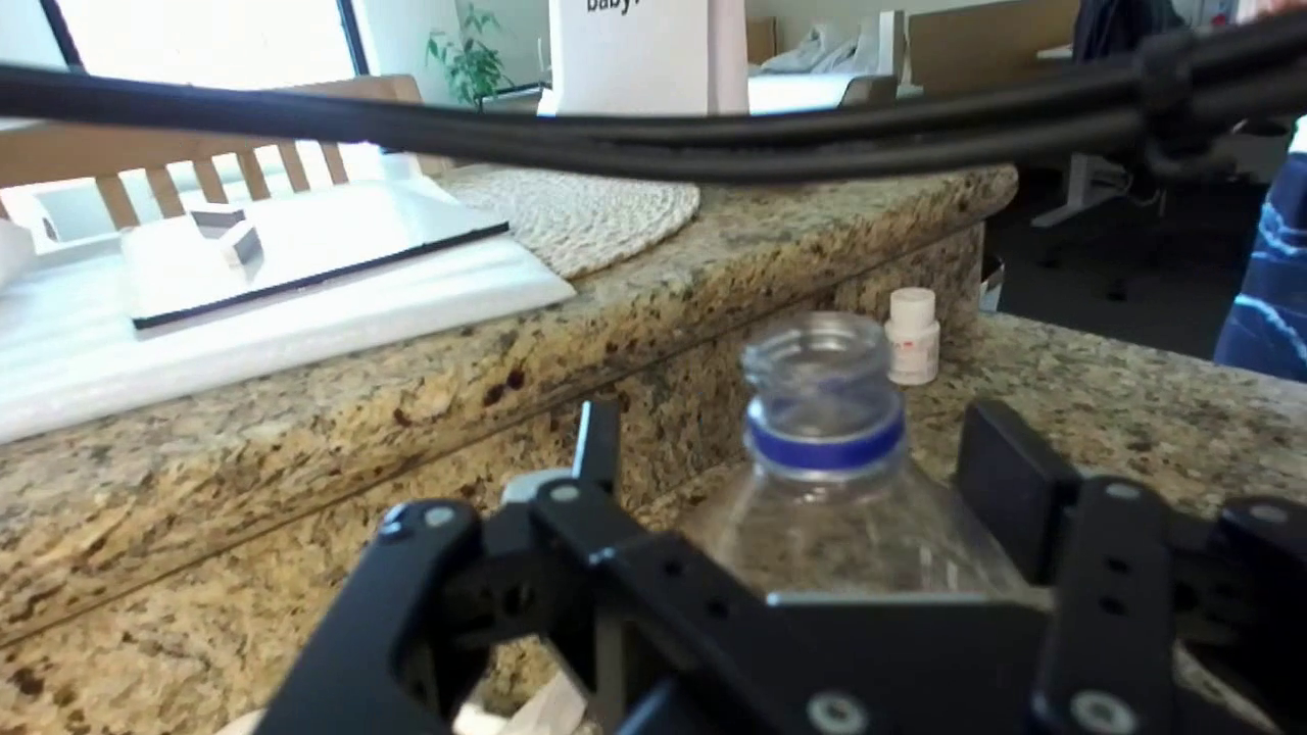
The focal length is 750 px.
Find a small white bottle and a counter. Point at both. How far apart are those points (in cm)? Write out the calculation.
Small white bottle: at (913, 352), depth: about 47.6 cm
Counter: at (1114, 409), depth: about 43.6 cm
Difference in the image plane: about 10.9 cm
Depth difference = 47.6 - 43.6 = 4.0 cm
Straight-line distance = sqrt(difference in the image plane^2 + depth difference^2) = sqrt(10.9^2 + 4.0^2) = 11.6 cm
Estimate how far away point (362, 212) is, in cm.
53.8
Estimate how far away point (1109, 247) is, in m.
3.012
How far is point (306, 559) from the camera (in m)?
0.290
